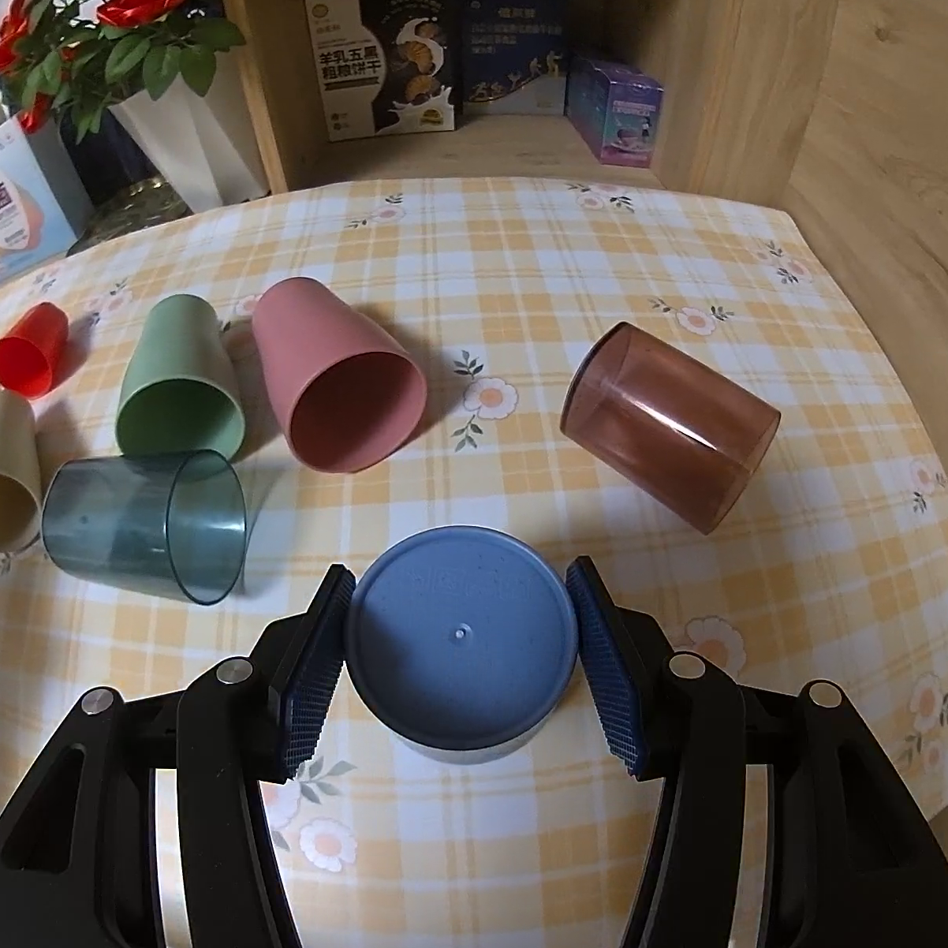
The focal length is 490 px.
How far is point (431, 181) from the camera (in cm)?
41.2
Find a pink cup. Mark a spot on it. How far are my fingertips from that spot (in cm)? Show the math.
Where the fingertips would meet: at (461, 594), depth ≈ 12.9 cm
Pink cup: at (345, 389), depth ≈ 26.2 cm
Ahead = object depth - fingertip depth = 26.2 - 12.9 = 13.3 cm
Right of the fingertips ≈ -6.3 cm
Down from the fingertips ≈ -7.5 cm
Total distance = sqrt(ahead^2 + right^2 + down^2) = sqrt(13.3^2 + (-6.3)^2 + (-7.5)^2) = 16.5 cm
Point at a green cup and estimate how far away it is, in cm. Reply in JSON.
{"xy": [178, 396], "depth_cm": 25.6}
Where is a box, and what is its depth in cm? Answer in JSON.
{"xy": [384, 43], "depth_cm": 42.2}
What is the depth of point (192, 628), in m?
0.20
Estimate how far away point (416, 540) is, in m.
0.12
